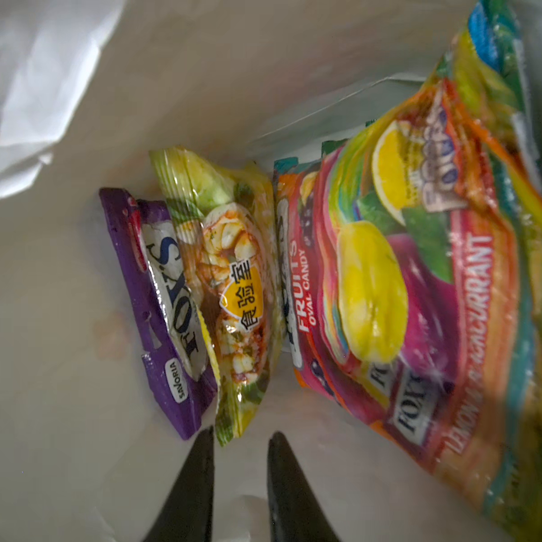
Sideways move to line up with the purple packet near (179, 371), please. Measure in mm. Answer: 33 millimetres to the left
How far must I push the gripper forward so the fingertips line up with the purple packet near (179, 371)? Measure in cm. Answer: about 7.0 centimetres
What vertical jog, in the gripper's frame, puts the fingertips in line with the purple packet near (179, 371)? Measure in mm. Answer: 39 millimetres down
